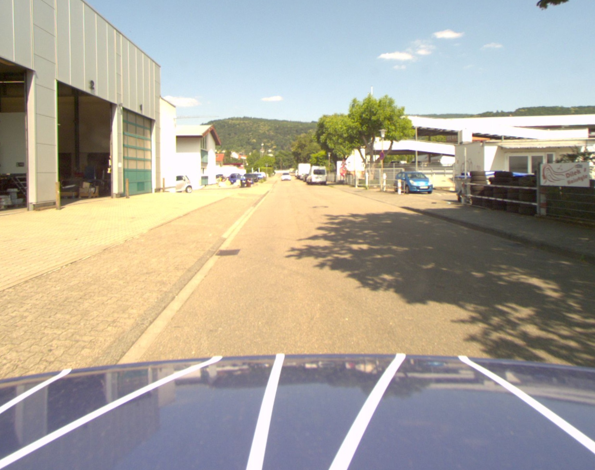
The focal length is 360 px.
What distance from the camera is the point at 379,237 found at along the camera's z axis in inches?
353

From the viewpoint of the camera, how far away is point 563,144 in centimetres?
2063

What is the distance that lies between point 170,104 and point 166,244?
19730mm

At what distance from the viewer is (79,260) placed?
6.61m

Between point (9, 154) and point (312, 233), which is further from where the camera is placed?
point (9, 154)

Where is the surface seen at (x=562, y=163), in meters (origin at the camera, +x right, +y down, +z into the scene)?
(7.11, -1.96, 9.73)

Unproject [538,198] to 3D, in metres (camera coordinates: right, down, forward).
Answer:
(6.84, -1.11, 10.44)

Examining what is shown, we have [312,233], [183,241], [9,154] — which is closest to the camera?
[183,241]

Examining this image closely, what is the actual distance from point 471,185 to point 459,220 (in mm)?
3655

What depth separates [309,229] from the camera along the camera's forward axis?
10288 millimetres

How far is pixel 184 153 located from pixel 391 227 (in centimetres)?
2866

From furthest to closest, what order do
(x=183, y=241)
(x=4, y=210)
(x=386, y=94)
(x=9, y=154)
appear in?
(x=386, y=94) → (x=9, y=154) → (x=4, y=210) → (x=183, y=241)

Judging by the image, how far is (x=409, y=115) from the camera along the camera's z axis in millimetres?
43151

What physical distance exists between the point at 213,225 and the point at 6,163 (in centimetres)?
947

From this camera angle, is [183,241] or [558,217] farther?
[558,217]

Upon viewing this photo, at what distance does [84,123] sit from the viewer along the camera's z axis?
74.1 feet

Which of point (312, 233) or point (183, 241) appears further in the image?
point (312, 233)

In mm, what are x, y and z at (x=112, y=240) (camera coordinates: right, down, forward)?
(-4443, 103, 8474)

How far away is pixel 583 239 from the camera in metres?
8.07

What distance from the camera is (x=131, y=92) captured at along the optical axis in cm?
1806

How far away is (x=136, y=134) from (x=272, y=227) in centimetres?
1325

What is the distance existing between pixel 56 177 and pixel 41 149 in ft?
4.08

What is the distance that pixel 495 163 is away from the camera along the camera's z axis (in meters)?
21.6
